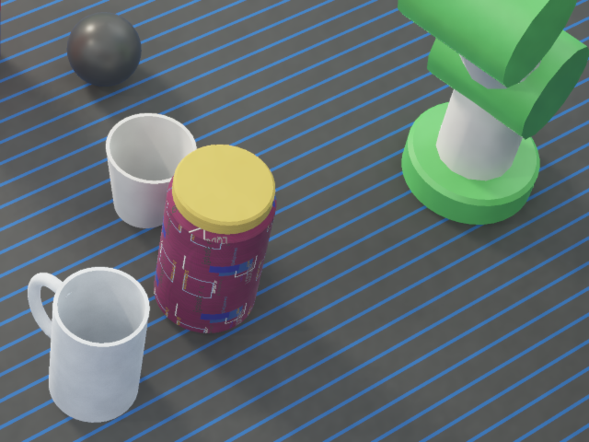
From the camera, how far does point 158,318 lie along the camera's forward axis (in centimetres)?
134.9

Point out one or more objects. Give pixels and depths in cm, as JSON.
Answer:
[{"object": "jar", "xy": [214, 238], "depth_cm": 124.1}, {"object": "ball", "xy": [104, 49], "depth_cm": 144.0}]

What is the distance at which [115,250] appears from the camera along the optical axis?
1.383 meters

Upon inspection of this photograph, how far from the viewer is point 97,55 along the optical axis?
1441 millimetres

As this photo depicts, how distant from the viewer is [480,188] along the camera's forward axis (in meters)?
1.439

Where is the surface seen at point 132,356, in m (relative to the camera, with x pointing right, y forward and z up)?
(-0.122, 1.227, -0.102)

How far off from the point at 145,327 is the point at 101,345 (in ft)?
0.134

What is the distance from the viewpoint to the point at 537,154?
1.477 m

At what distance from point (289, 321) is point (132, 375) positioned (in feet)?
0.555

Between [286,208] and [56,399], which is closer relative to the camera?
[56,399]

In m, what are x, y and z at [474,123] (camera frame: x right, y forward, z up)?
(0.153, 1.392, 0.082)

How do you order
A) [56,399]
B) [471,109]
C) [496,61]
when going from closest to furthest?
[496,61] < [56,399] < [471,109]

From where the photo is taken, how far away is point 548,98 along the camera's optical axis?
53.13 inches

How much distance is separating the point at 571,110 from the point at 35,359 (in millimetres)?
576

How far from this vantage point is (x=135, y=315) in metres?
1.259

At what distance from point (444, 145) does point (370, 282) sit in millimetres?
141

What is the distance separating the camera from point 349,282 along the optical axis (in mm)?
1400
